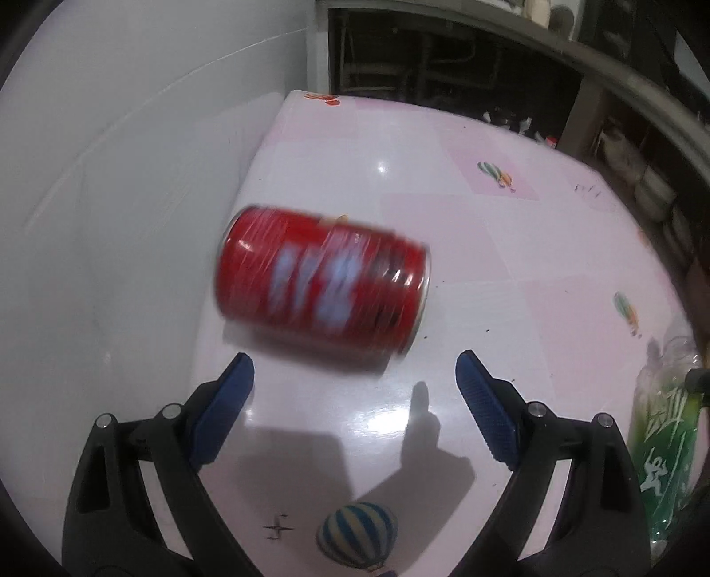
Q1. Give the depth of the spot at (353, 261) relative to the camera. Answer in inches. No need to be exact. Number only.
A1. 4

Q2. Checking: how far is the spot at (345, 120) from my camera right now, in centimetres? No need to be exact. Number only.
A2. 32

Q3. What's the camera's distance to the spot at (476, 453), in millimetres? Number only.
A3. 120

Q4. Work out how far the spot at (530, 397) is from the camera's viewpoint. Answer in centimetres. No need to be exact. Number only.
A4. 14

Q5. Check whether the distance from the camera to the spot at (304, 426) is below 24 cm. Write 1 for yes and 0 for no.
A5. 1

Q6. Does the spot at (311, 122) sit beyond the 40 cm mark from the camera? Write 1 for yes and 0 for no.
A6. 0

